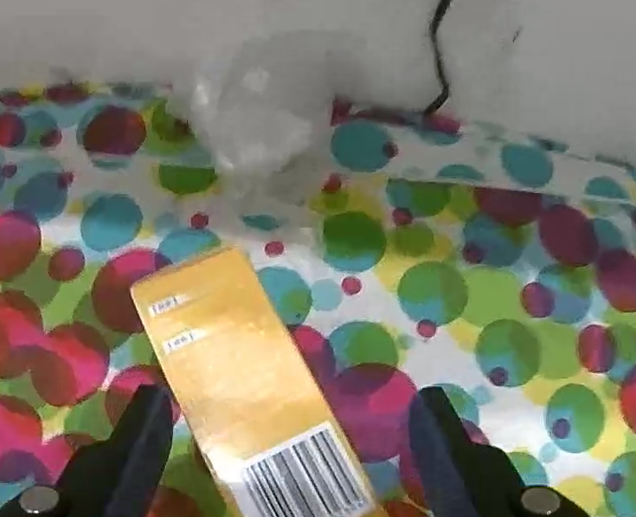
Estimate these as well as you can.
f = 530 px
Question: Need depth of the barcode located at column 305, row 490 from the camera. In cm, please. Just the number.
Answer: 10.5

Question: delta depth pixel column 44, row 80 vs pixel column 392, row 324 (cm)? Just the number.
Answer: 4.1

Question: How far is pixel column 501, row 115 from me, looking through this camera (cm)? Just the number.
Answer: 21.3

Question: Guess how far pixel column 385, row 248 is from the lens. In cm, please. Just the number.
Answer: 19.2

